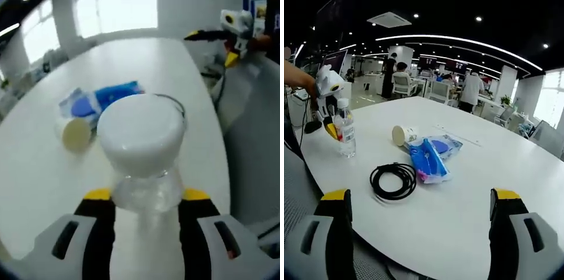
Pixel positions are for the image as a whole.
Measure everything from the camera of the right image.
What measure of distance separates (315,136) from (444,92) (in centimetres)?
247.6

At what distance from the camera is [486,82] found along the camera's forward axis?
4.995m

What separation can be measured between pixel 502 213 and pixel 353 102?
151.12 inches

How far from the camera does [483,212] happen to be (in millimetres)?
250

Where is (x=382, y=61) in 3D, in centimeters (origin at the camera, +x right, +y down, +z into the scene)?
(-194.8, -376.7, 481.3)

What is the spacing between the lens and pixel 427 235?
190 millimetres

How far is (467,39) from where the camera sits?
300.0cm

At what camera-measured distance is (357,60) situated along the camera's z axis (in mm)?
4523

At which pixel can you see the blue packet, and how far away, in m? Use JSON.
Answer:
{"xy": [428, 159], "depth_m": 0.355}

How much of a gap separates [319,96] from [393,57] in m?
4.029

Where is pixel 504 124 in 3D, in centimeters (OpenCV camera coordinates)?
(182.5, -32.4, 234.0)

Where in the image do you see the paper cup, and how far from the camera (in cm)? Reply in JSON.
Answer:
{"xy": [401, 135], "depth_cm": 41.5}

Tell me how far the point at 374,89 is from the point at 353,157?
5.043m

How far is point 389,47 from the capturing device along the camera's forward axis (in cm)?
473.7

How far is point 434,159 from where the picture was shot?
342 millimetres

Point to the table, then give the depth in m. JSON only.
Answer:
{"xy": [511, 176], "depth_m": 0.396}

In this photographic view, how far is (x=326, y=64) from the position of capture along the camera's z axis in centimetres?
56.4

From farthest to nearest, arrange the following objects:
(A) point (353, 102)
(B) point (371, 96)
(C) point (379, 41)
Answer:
(C) point (379, 41), (B) point (371, 96), (A) point (353, 102)

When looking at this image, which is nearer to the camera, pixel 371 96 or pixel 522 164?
pixel 522 164

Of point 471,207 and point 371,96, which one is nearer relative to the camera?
point 471,207
